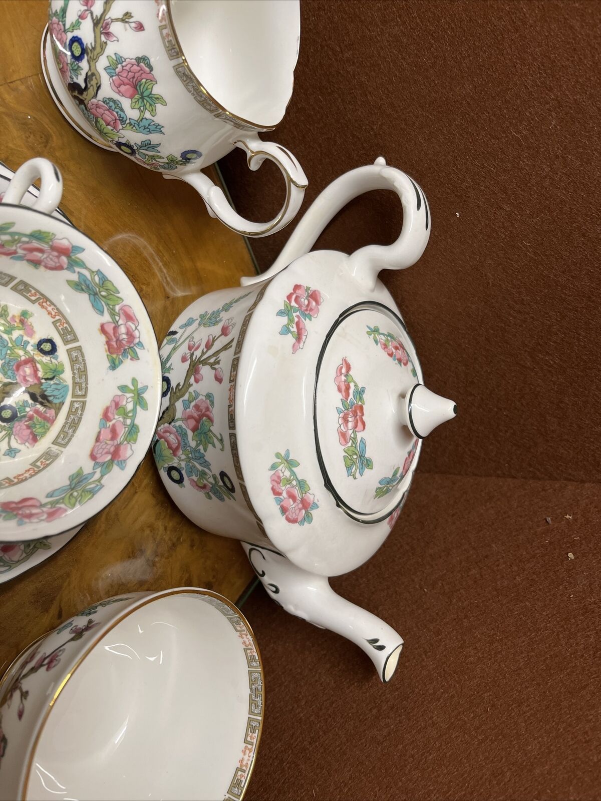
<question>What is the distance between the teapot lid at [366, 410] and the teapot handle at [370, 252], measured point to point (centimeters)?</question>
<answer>Around 5.9 centimeters.</answer>
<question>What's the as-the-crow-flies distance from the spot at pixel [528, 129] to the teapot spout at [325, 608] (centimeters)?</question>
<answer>The distance is about 20.0 centimeters.</answer>
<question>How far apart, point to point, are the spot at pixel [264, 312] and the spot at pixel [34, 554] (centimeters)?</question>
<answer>approx 11.7 centimeters</answer>
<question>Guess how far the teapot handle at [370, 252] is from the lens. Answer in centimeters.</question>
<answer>34.6 centimeters from the camera.</answer>
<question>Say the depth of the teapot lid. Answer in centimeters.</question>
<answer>I'd estimate 33.6 centimeters.</answer>
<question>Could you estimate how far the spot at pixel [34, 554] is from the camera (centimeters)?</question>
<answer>Its depth is about 32.6 centimeters.</answer>
